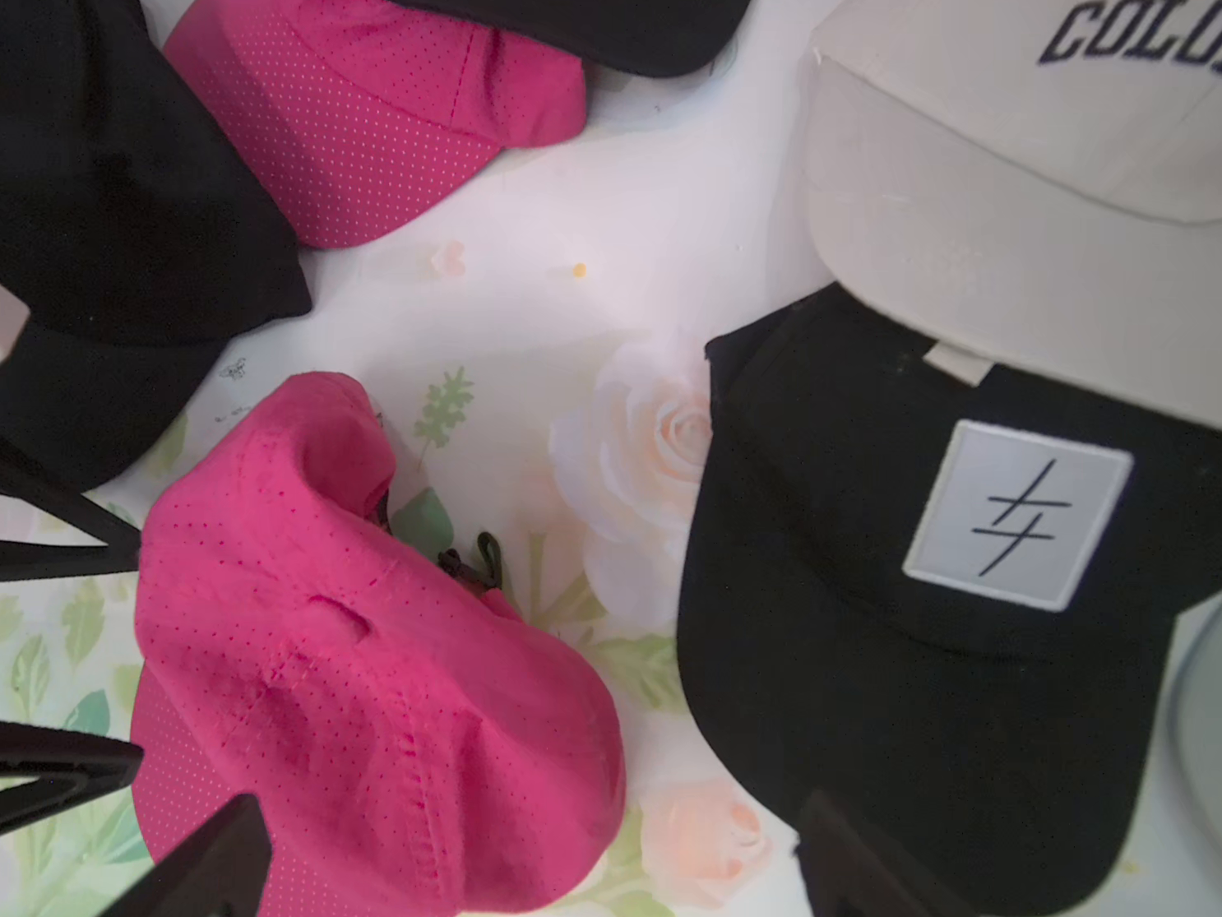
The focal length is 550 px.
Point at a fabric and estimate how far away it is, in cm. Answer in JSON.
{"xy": [346, 692], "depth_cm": 15.7}
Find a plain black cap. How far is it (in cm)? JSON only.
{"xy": [642, 27], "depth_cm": 24.9}
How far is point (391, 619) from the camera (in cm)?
14.3
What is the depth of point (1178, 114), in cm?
17.1
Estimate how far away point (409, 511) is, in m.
0.252
